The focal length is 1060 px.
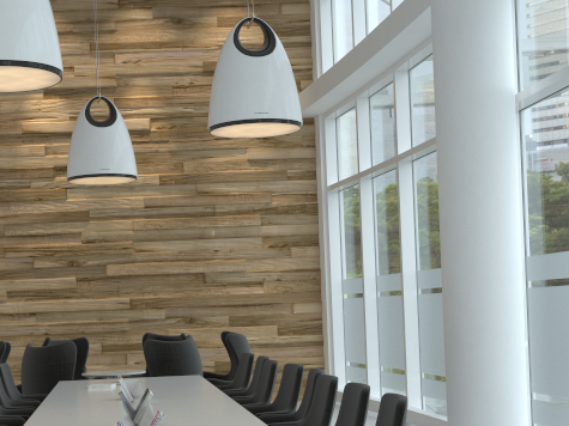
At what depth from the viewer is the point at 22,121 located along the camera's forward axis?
15911mm

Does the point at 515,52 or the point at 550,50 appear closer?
the point at 550,50

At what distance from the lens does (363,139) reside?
14.6m

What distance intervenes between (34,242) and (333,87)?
16.6ft

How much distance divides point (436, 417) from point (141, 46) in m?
7.77

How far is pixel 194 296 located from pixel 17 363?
9.39 feet

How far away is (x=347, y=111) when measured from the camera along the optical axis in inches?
614

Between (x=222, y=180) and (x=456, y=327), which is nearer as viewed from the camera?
(x=456, y=327)

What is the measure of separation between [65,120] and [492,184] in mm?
8715

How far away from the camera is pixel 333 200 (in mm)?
16077

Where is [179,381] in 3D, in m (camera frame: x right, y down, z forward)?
(-1.04, 1.66, 10.39)

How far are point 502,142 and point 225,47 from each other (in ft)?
8.73

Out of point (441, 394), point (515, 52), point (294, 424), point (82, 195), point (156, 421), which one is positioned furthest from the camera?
point (82, 195)

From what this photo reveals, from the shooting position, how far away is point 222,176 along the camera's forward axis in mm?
16166

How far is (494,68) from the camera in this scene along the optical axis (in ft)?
29.7

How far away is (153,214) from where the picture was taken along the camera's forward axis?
16035mm

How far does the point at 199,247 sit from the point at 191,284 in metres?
0.58

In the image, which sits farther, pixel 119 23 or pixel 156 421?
pixel 119 23

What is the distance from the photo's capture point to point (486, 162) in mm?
8967

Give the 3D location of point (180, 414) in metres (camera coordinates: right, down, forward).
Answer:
(-0.70, 1.36, 7.04)

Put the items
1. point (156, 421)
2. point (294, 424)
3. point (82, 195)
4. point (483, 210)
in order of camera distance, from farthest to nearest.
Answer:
point (82, 195)
point (483, 210)
point (294, 424)
point (156, 421)

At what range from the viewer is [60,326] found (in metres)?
15.7

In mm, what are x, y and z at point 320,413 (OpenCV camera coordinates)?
(237, 1314, 6928)
